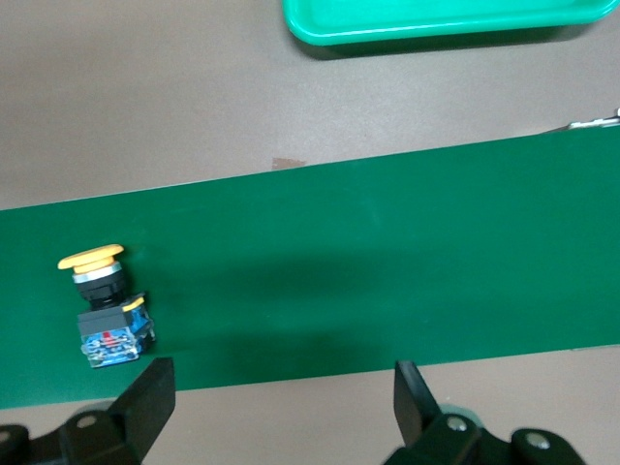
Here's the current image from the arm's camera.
From where this photo was taken, how far away is the yellow-capped button seen at column 95, row 259? Give it in cm. -> about 24.9 centimetres
From where this photo was taken, how far away is the green tray seen at column 320, row 21? Give it in cm. -> about 30.5 centimetres
hmm, the yellow-capped button seen at column 95, row 259... left of my hand or right? -> left
